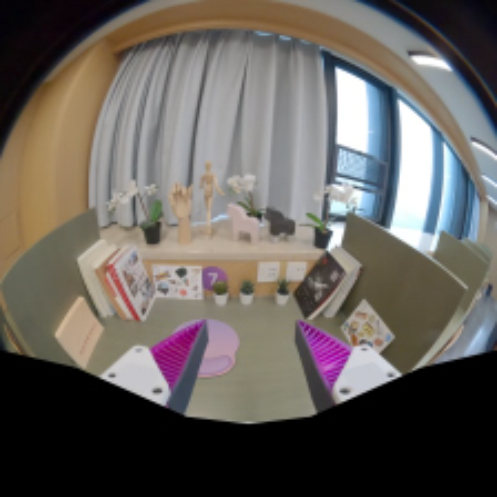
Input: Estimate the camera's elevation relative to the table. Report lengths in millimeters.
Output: 527
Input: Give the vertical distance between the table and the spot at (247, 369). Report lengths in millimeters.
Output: 0
